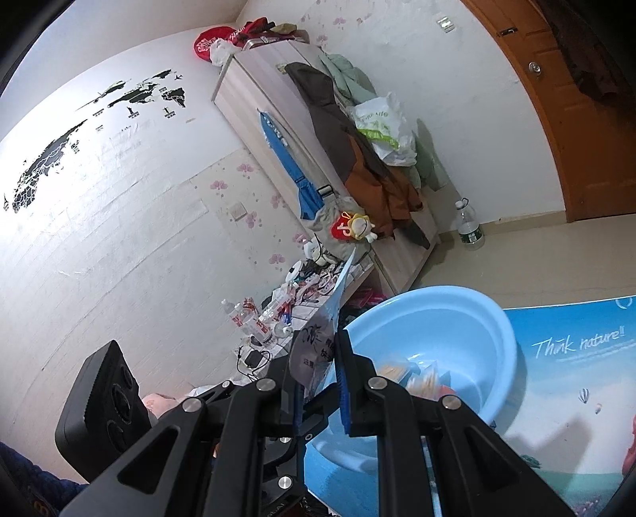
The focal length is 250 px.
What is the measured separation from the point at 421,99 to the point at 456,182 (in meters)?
0.576

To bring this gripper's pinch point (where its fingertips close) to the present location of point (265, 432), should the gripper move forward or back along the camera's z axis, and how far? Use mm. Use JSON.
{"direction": "back", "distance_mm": 65}

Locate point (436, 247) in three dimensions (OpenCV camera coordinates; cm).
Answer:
(87.7, -18.8, 166.4)

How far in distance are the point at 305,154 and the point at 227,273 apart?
0.717m

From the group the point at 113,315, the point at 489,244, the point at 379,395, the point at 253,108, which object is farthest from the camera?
the point at 489,244

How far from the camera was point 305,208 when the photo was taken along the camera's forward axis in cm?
117.3

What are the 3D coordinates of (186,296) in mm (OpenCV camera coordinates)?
(-663, 117, 1093)

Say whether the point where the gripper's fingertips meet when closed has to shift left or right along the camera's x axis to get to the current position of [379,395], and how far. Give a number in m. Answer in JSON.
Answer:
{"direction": "right", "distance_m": 0.019}

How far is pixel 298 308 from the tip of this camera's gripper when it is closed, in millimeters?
1011

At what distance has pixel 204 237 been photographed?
1.165m

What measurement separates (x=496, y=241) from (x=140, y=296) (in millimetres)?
2043

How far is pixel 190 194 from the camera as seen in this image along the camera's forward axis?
112.6cm

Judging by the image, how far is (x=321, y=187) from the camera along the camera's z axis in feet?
3.467

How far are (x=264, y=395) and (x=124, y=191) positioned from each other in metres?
1.370

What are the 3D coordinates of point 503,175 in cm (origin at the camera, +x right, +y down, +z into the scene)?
(109.5, -57.5, 105.3)

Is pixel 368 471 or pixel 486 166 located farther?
pixel 486 166

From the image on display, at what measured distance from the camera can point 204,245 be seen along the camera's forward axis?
1.164 metres

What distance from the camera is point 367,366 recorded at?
0.090 m

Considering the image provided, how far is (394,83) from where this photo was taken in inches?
43.71

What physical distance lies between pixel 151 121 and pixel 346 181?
1201 millimetres

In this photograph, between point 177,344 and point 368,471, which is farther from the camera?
point 177,344

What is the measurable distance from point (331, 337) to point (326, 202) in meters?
1.015

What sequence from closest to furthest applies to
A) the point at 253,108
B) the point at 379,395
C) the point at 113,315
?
the point at 379,395
the point at 113,315
the point at 253,108

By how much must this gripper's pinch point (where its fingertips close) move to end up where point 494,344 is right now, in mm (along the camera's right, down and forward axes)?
(184, 39, 71)

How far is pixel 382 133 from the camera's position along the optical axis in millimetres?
920

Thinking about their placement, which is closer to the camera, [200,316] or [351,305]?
[200,316]

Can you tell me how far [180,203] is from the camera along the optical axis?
109.4cm
